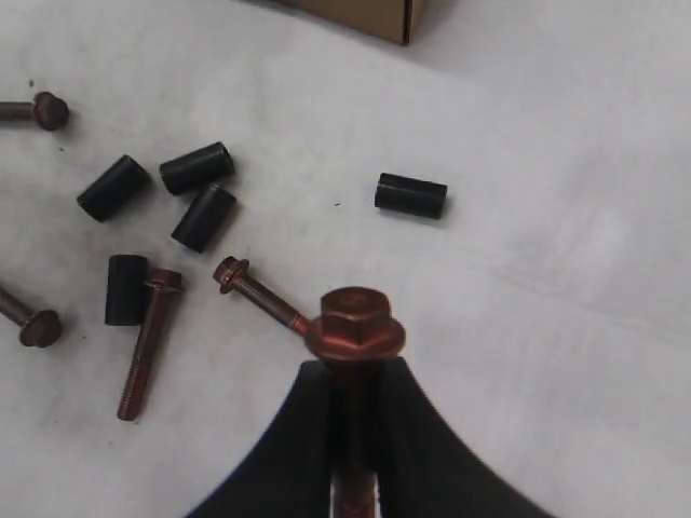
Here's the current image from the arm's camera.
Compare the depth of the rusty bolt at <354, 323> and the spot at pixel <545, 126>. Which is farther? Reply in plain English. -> The spot at pixel <545, 126>.
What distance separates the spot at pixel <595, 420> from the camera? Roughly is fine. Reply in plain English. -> Depth: 24 centimeters.
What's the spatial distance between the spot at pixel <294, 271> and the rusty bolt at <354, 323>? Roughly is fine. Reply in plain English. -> I get 17 centimeters.
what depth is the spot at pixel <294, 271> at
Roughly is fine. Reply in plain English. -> 26 centimeters.
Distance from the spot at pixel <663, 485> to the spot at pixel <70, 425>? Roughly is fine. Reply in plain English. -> About 27 centimeters, straight-line.
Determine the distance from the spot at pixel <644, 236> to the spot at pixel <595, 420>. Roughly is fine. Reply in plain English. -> Looks like 9 centimeters.
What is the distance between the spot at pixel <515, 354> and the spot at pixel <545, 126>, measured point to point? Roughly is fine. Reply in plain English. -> Estimated: 11 centimeters.
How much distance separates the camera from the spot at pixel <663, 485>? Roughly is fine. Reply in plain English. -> Depth: 23 centimeters.
